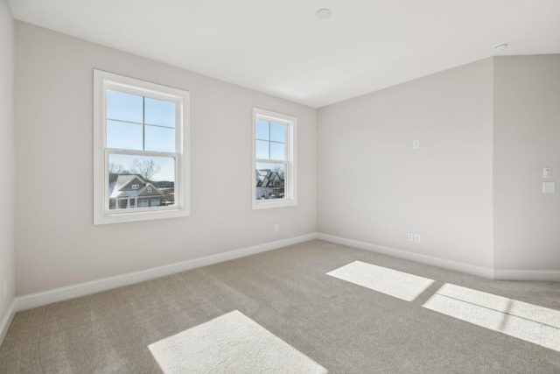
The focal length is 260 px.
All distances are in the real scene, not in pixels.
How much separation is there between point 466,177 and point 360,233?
182 centimetres

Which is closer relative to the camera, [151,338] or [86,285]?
[151,338]

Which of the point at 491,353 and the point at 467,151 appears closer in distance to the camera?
the point at 491,353

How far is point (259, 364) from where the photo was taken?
1.69m

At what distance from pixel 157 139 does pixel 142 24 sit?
126 centimetres

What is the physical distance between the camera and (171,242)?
10.8ft

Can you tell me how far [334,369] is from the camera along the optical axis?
5.39 ft

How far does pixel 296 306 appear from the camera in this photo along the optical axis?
245 cm

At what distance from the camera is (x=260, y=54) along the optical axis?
3021mm

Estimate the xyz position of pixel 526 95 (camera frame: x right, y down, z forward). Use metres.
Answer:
(2.91, -1.08, 3.02)

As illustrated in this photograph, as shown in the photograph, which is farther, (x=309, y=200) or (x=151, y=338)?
(x=309, y=200)

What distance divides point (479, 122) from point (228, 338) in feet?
12.1

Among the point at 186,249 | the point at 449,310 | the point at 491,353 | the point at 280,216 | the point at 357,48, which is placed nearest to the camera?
the point at 491,353

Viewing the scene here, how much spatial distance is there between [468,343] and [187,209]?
10.3 ft

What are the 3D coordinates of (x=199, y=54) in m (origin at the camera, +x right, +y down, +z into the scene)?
(-0.94, -1.56, 3.02)

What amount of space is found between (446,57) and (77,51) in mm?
4122

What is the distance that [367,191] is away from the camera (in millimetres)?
4391

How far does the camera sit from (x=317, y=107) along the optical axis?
5.13m

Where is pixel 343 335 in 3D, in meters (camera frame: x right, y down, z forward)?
(0.50, 1.16, 2.01)

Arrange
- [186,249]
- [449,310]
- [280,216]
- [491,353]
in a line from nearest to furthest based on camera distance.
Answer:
[491,353], [449,310], [186,249], [280,216]

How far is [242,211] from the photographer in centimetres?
405

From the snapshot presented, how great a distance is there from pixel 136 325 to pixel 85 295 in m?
0.98

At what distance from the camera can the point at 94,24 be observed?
8.01 ft
